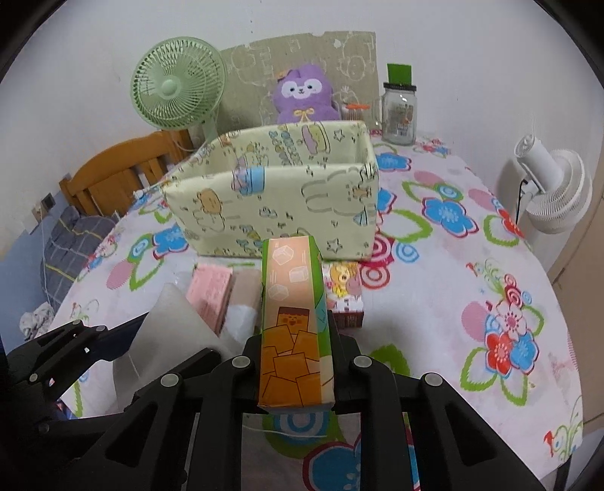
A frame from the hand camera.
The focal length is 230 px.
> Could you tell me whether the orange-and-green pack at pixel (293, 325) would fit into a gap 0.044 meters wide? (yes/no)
Yes.
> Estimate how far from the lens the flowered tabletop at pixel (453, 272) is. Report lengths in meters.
Approximately 0.189 meters.
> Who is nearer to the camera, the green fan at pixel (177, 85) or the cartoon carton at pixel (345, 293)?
The cartoon carton.
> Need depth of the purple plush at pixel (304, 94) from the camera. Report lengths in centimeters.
Approximately 40.6 centimeters.
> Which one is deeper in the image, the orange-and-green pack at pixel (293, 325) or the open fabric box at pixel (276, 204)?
The open fabric box.
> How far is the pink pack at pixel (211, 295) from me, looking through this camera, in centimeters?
Approximately 18.2 centimeters.
